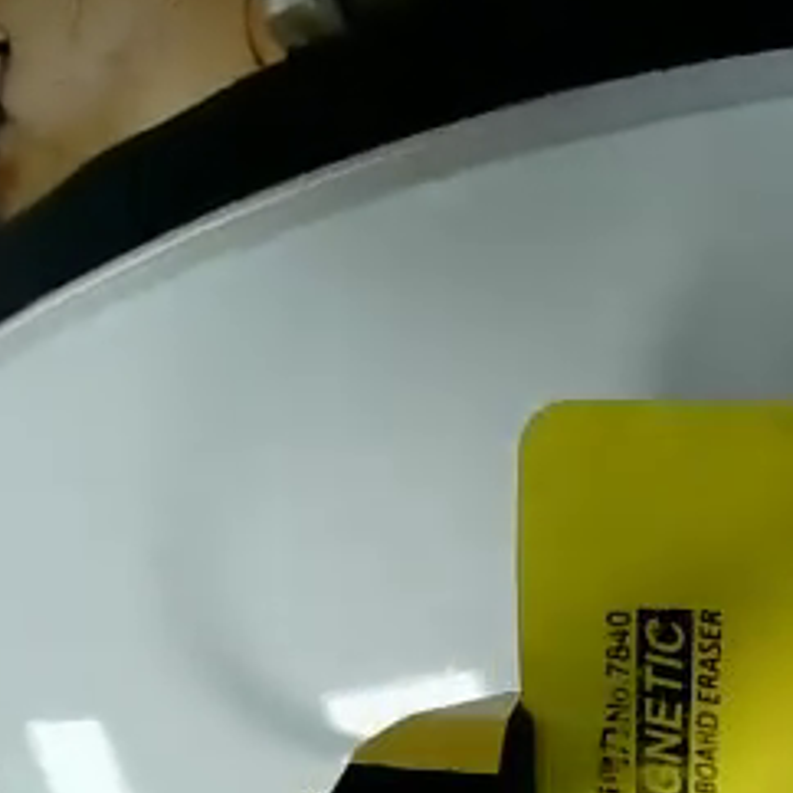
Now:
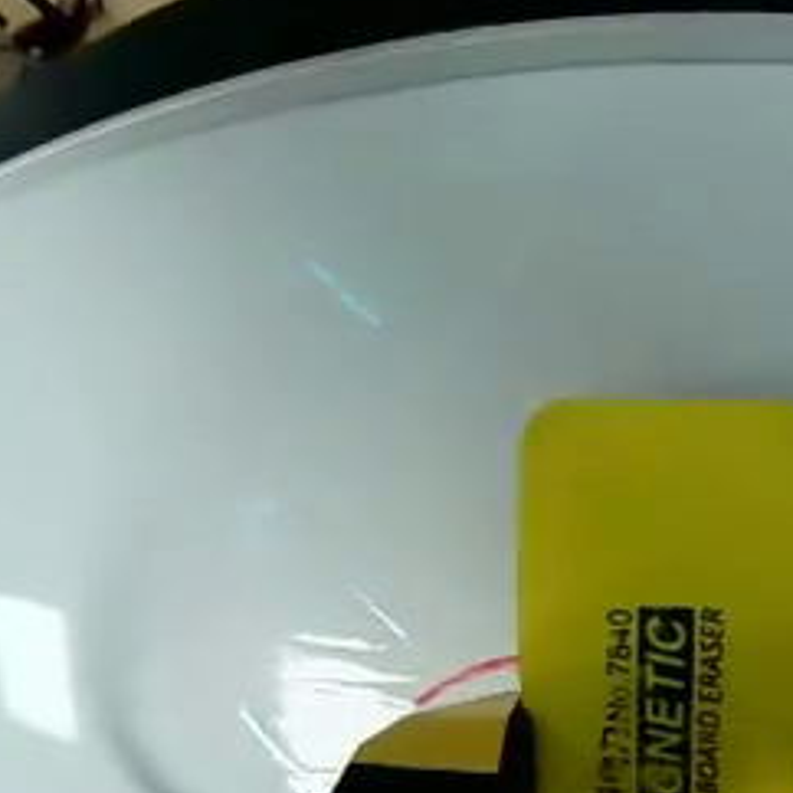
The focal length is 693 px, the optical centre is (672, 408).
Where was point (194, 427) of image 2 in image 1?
[512, 461]
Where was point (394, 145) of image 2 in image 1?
[634, 181]
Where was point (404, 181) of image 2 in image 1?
[658, 211]
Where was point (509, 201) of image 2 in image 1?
[756, 215]
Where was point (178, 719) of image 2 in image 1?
hidden
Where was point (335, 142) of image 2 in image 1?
[571, 184]
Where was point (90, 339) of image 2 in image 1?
[333, 413]
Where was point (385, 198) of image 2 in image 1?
[645, 227]
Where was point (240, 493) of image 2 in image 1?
hidden
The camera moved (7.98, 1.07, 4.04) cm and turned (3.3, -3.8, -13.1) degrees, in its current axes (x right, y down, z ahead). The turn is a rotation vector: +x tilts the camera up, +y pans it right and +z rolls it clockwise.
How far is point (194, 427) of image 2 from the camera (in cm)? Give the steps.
In image 1: (512, 461)
Lens distortion: too large to triangulate
Depth ≈ 13.5 cm
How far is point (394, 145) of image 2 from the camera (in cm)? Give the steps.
In image 1: (634, 181)
Lens distortion: too large to triangulate
Depth ≈ 14.5 cm
